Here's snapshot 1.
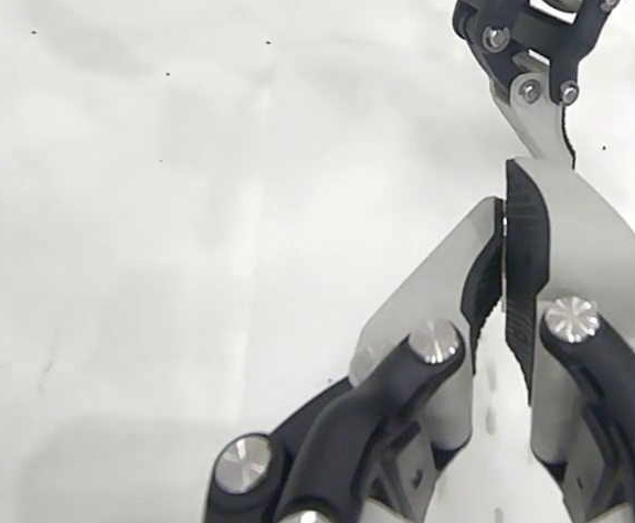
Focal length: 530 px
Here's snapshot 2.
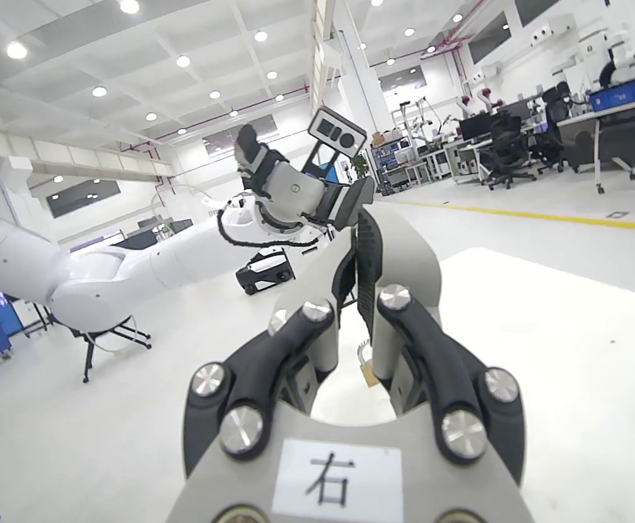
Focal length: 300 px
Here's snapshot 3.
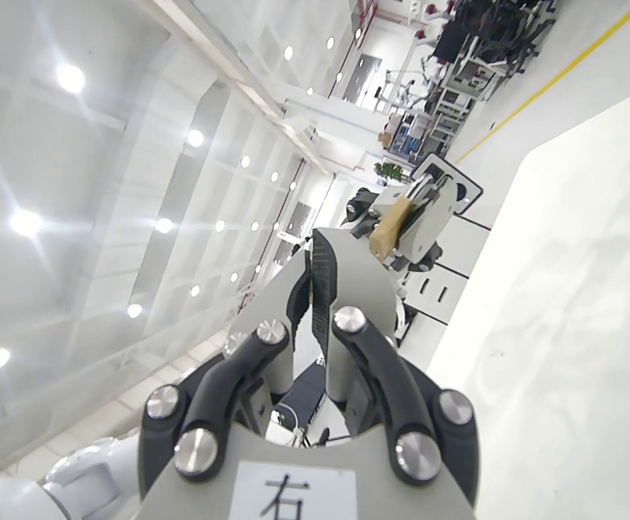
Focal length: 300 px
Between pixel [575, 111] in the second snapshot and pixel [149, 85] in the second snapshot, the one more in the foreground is pixel [575, 111] in the second snapshot.
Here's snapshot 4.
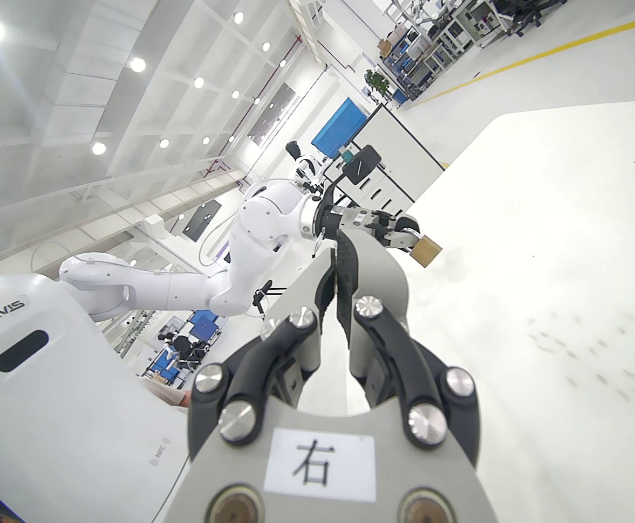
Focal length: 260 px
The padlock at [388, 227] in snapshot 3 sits 17 cm from the camera.
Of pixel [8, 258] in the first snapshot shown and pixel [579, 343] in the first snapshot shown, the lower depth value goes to pixel [579, 343] in the first snapshot shown.
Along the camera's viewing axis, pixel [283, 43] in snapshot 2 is 483 cm out.
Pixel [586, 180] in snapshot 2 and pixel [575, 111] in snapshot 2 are 95 cm apart.
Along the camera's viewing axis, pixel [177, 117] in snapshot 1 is 21 cm out.
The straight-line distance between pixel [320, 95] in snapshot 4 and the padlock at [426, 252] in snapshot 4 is 647 cm.
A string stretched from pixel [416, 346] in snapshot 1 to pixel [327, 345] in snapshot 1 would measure 10 cm.
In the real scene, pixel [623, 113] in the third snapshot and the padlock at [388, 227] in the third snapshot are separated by 37 cm, point to point.
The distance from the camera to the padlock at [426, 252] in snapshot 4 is 37 cm.
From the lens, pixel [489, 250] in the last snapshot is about 35 cm away.
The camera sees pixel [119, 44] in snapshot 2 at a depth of 372 cm.
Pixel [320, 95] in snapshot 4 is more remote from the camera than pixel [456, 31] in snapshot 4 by 133 cm.
